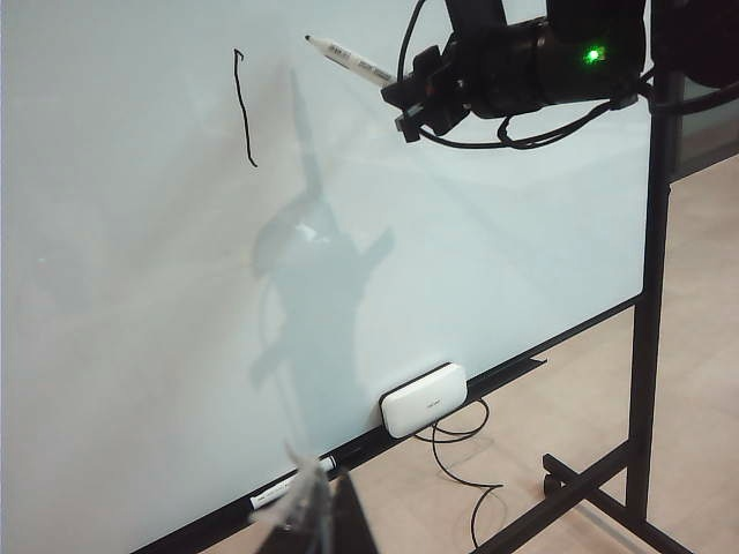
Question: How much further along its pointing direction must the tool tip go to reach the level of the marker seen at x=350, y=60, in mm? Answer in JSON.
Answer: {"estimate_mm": 447}

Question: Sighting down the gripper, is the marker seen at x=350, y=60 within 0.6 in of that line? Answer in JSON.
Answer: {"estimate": false}

